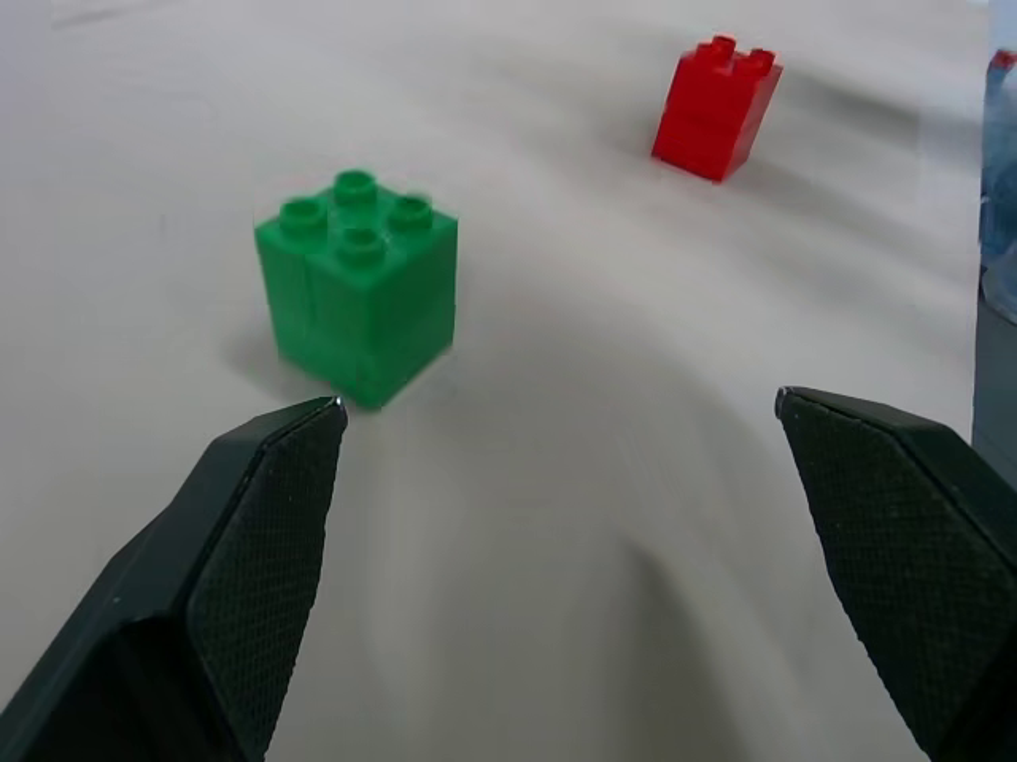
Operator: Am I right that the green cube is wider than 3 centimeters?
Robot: yes
